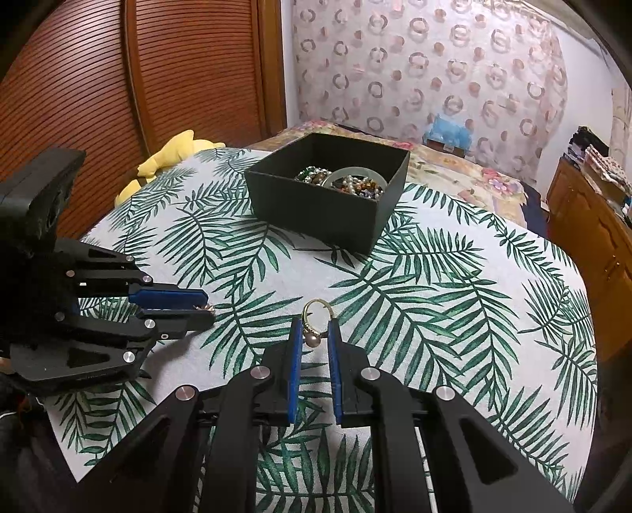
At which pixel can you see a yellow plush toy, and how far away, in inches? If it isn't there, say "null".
[173, 154], 22.9 in
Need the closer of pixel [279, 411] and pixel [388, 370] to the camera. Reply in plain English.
It looks like pixel [279, 411] is nearer.
